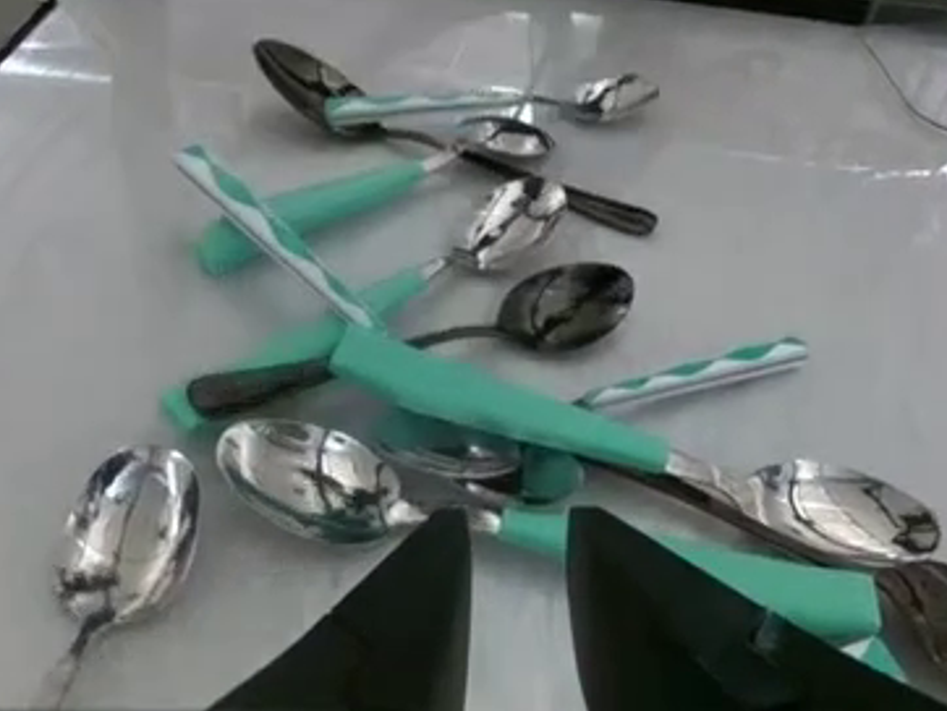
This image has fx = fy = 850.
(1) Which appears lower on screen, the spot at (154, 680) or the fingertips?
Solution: The spot at (154, 680) is lower in the photo.
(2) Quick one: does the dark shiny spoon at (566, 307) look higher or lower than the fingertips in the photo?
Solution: The dark shiny spoon at (566, 307) is higher in the photo.
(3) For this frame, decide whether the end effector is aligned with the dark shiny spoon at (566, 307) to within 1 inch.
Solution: no
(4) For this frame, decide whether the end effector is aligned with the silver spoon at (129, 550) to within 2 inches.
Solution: no
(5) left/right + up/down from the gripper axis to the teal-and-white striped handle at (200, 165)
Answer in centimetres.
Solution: It's 9.9 centimetres left and 2.4 centimetres up.
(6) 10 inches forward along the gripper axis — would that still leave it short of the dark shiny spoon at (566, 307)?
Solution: no
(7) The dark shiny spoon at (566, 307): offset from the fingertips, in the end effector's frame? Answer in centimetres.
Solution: Go 3.8 centimetres right, 2.4 centimetres down and 20.7 centimetres forward.
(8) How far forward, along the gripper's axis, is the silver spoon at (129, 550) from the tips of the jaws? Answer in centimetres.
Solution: Close to 9.7 centimetres.
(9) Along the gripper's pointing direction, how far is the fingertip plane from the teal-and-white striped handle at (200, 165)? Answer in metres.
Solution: It's 0.234 metres.
